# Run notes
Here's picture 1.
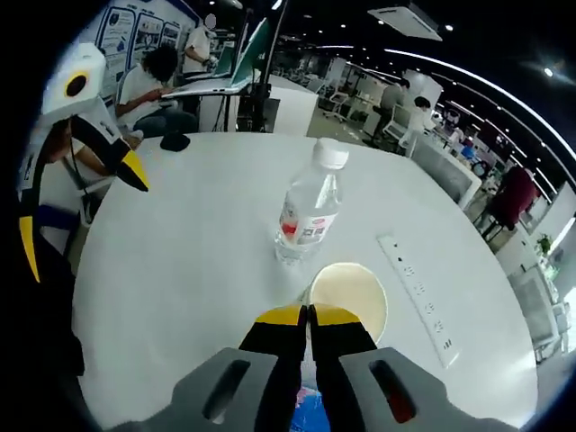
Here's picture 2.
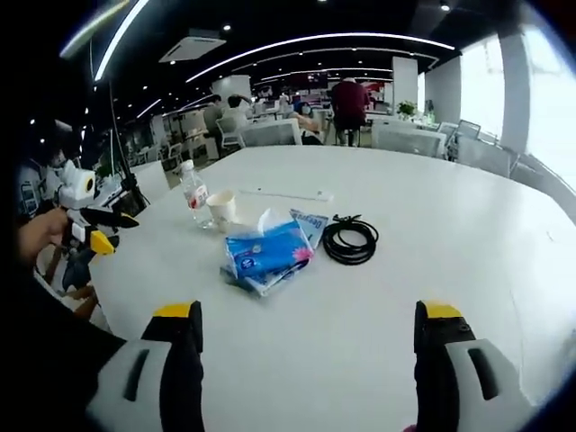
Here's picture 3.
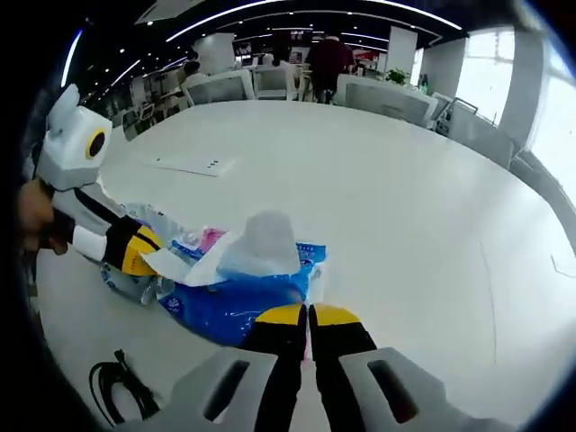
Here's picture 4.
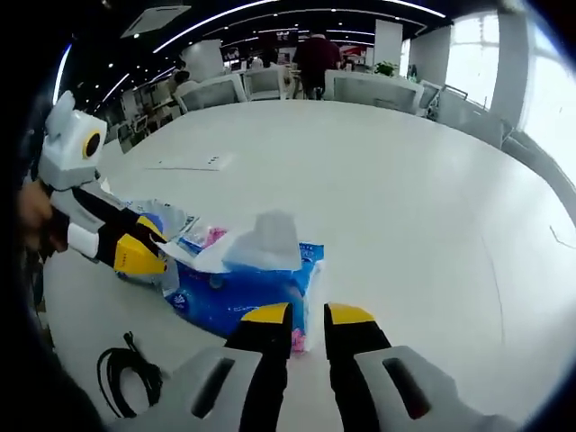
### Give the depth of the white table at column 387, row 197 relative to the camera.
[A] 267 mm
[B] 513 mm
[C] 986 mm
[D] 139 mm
[A] 267 mm

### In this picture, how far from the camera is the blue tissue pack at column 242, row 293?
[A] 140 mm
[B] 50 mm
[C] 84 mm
[A] 140 mm

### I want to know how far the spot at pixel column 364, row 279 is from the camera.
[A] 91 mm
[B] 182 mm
[B] 182 mm

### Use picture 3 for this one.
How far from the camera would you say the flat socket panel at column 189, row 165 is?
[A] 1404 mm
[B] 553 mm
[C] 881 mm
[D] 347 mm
[D] 347 mm

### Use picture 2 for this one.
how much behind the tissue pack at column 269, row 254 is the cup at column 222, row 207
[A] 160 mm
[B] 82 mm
[B] 82 mm

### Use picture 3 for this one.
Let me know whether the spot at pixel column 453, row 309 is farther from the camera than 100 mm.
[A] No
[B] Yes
[B] Yes

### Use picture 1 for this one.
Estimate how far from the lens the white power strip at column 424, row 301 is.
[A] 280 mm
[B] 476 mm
[A] 280 mm

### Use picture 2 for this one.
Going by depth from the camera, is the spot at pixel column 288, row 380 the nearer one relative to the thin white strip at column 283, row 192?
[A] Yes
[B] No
[A] Yes

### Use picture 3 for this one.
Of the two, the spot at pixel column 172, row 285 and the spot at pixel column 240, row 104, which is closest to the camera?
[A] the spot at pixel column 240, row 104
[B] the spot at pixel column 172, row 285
[B] the spot at pixel column 172, row 285

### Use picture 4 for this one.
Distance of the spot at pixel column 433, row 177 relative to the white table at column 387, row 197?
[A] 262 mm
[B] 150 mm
[B] 150 mm

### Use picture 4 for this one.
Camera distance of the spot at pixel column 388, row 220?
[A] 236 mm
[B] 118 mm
[A] 236 mm

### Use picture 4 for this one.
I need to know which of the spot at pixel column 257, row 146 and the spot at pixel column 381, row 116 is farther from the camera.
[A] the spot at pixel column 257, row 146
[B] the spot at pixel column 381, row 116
[B] the spot at pixel column 381, row 116

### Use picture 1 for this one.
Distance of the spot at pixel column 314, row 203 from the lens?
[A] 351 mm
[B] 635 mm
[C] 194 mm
[C] 194 mm

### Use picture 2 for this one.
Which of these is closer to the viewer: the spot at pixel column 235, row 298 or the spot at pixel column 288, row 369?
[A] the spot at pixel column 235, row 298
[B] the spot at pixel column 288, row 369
[B] the spot at pixel column 288, row 369

